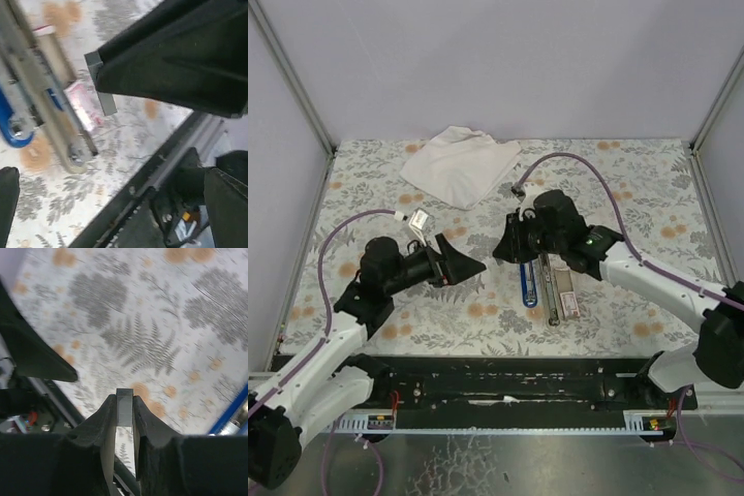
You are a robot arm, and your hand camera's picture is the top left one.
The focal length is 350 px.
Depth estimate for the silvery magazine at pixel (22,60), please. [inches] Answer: It's about 13.7 inches away.
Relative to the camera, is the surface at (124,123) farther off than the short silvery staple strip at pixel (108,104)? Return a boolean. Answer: true
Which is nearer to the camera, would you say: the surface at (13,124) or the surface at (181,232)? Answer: Pretty sure it's the surface at (13,124).
